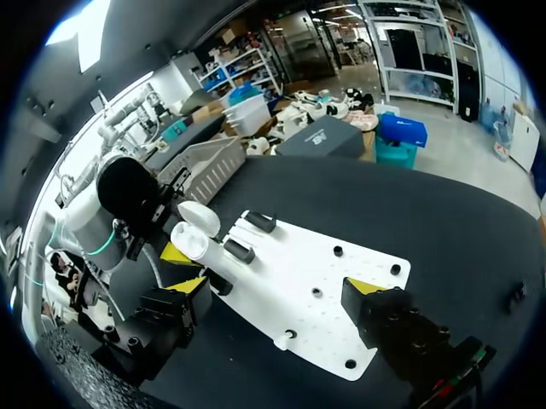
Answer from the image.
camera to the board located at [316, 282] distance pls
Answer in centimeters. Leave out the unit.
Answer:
21.2
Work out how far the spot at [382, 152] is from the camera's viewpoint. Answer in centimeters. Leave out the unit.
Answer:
94.7
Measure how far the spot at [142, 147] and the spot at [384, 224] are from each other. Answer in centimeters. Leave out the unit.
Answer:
361.5
